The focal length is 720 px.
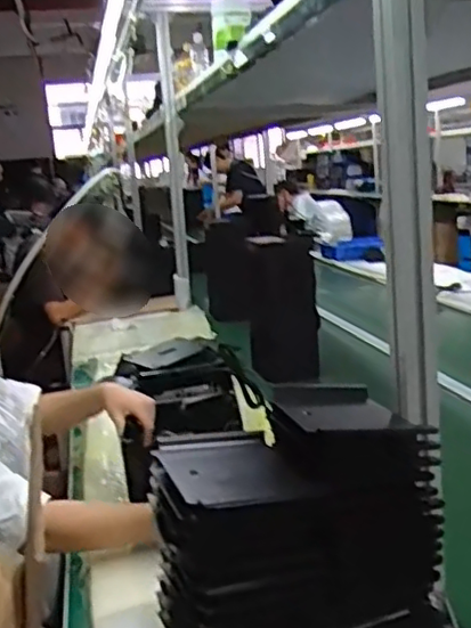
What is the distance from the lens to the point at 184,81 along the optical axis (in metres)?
2.619

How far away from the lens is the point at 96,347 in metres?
2.344

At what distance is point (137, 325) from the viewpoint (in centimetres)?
249.6

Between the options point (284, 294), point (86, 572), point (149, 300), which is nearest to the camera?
point (86, 572)

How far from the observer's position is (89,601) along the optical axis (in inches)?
38.11

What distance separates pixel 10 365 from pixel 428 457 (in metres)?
2.139

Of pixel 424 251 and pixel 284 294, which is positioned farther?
pixel 284 294

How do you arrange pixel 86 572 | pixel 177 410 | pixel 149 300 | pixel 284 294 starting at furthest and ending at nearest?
1. pixel 149 300
2. pixel 284 294
3. pixel 177 410
4. pixel 86 572

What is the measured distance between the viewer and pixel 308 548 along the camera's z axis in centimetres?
69.7

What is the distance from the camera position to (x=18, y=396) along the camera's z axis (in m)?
1.417

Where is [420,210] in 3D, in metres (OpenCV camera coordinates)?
(0.193, -0.108, 0.742)

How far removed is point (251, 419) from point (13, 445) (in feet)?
1.473

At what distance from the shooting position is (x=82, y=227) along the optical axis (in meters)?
2.862

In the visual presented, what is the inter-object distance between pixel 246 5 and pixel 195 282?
103.4cm

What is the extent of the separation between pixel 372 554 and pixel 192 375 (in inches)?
31.40

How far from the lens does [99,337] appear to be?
2378mm

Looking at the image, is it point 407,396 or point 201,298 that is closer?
point 407,396

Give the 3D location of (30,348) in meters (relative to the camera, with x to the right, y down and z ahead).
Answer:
(-0.756, 0.125, 2.684)

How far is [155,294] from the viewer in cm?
271.2

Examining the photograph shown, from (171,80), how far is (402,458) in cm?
214.2

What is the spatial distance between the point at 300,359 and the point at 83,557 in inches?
36.47

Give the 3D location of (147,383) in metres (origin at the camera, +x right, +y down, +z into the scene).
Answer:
(-0.172, 0.136, 1.428)

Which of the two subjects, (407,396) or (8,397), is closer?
(407,396)
